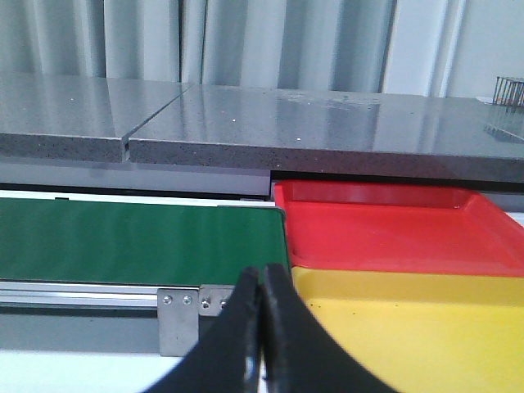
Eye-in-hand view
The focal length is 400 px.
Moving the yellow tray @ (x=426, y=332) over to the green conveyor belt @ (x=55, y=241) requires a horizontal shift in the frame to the left.
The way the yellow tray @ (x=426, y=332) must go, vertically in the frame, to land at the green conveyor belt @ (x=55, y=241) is up.
